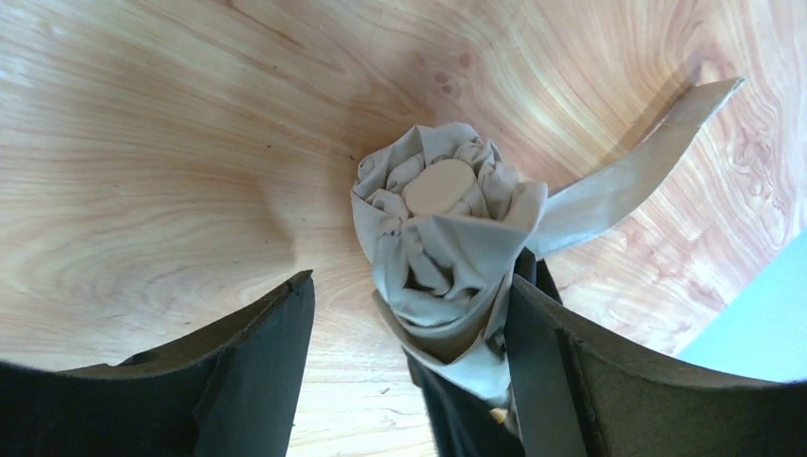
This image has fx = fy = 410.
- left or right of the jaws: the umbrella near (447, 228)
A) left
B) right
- B) right
